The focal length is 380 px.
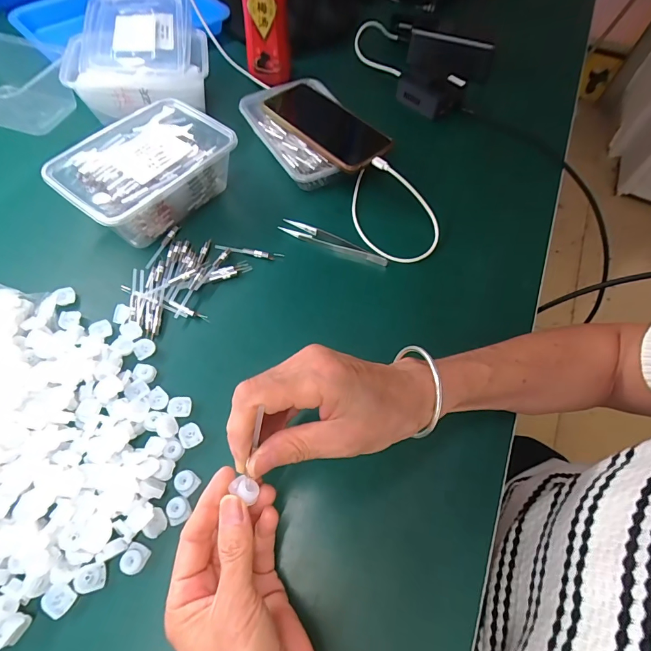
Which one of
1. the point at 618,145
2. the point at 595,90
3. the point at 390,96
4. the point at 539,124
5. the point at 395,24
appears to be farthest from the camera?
the point at 595,90

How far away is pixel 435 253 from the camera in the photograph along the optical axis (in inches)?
16.33

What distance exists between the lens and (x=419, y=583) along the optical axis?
0.28 metres

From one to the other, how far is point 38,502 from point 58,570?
0.159ft

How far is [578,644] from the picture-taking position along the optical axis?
0.21 metres

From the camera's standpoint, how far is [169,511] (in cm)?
27.9

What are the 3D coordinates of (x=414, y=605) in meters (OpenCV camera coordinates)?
(0.064, 0.201, 0.269)

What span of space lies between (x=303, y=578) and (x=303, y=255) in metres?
0.29

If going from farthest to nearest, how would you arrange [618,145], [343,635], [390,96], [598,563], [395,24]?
[618,145], [395,24], [390,96], [343,635], [598,563]

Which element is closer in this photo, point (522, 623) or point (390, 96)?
point (522, 623)

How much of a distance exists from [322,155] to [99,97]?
0.29 metres

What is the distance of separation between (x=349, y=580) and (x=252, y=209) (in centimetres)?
38.3

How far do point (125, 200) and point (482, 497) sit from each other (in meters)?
0.42

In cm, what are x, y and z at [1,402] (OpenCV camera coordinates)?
(-26.1, 6.2, 30.3)

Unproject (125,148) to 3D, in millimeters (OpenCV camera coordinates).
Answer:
(-213, -188, 399)

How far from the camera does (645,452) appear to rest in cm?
25.1

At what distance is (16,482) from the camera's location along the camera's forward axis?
10.69 inches

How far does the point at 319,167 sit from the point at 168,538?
39.6cm

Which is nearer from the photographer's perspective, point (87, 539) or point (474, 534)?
point (87, 539)

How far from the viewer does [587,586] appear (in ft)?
0.72

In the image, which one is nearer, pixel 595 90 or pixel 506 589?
pixel 506 589

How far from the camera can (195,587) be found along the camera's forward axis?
0.22m

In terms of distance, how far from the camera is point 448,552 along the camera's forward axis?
0.29 metres
